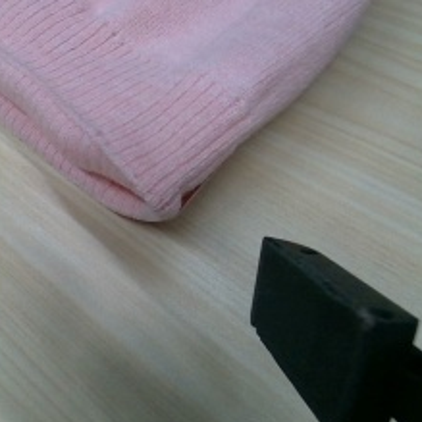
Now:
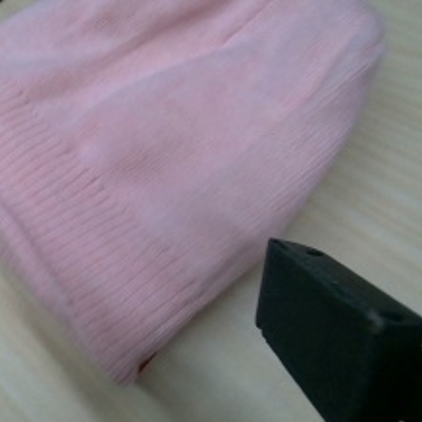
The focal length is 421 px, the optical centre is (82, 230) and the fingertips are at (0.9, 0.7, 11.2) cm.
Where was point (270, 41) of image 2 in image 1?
out of view
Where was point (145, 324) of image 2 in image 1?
[188, 146]
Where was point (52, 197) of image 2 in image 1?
[70, 53]
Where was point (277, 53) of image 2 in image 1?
out of view
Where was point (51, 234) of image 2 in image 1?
[71, 83]
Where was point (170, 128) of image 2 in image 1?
out of view
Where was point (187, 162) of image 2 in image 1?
[214, 11]
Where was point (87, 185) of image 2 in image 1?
[107, 40]
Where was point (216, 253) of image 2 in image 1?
[260, 70]
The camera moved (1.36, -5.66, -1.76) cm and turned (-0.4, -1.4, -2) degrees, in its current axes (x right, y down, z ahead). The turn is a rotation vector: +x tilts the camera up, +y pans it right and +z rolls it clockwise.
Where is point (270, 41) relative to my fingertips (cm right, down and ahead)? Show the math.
Same point in image 1: out of view, so can't triangulate
Estimated depth ≈ 19.9 cm
Right of the camera ≈ 9.0 cm
Down from the camera ≈ -9.1 cm
From the fingertips = (right, down, depth) − fingertips = (9.0, -9.1, 19.9) − (0.9, 0.7, 11.2) = (8.1, -9.8, 8.7) cm
Is that point where the fingertips would close? no
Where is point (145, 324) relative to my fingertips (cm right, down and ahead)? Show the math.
Same point in image 1: (188, 146)
Lens distortion: small
Corrected for the turn = (188, 146) rotated by (0.4, 1.4, 2) degrees = (202, 146)
Disparity in y = 146 − 324 = -178 px
Pixels from centre = 146 − 230 = -84 px
Depth = (focal length × move down − pixels from centre × move ahead) ÷ disparity = (421 × (-5.66) − (-84) × (-1.76)) ÷ (-178) = (-2382.86 − 147.84) ÷ (-178) = -2530.7 ÷ (-178) = 14.2 cm
Right of the camera = (x − centre x) × depth ÷ focal length = (145 − 82) × 14.2 ÷ 421 = 2.1 cm
Down from the camera = (y − centre y) × depth ÷ focal length = (324 − 230) × 14.2 ÷ 421 = 3.2 cm
From the fingertips = (right, down, depth) − fingertips = (2.1, 3.2, 14.2) − (0.9, 0.7, 11.2) = (1.2, 2.5, 3.0) cm
Is that point where the fingertips would close? no
